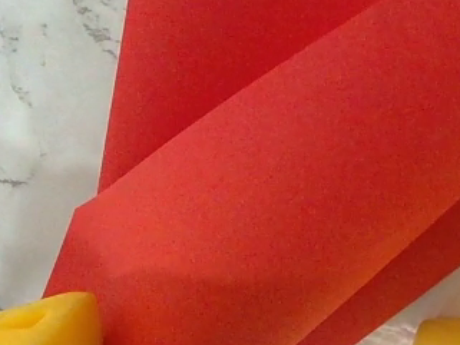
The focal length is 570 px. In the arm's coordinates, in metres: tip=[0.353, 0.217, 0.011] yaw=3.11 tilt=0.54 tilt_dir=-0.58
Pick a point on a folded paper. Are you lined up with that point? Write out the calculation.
Folded paper: at (384, 132)
Where the gripper would land: (272, 325)
Gap right in the picture ≈ 0.019 m
Gap up in the picture ≈ 0.036 m
Picture right, in the arm's axes = (cos(yaw), sin(yaw)) = (cos(3.11), sin(3.11)) = (-1.000, 0.032)
Picture up, in the arm's axes = (-sin(yaw), cos(yaw)) = (-0.032, -1.000)
Move = gap right · picture right + gap up · picture up = 0.019 · (-1.000, 0.032) + 0.036 · (-0.032, -1.000) = (-0.020, -0.035) m
Goal = tip + move = (0.353, 0.217) + (-0.020, -0.035) = (0.333, 0.182) m
Distance to move = √((-0.020)² + (-0.035)²) = 0.040 m
Lined up (within 0.02 m)? 0.040 ≥ 0.02, so no
